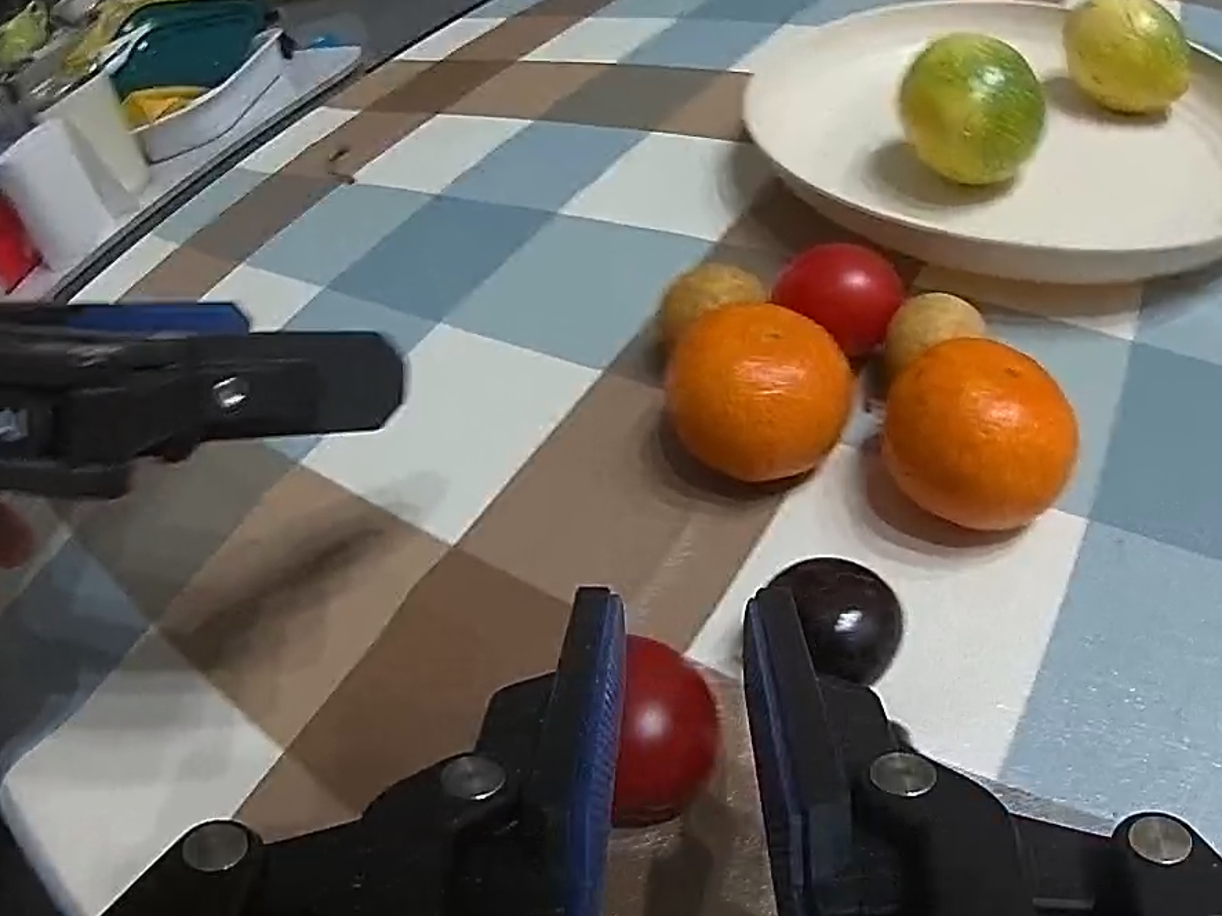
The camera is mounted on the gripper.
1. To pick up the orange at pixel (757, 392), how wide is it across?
40 millimeters or so.
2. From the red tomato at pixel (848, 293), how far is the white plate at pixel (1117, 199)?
I'd say 121 millimeters.
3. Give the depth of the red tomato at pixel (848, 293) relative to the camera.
200 millimeters, roughly.
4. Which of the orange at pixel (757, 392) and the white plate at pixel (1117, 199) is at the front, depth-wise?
The orange is nearer.
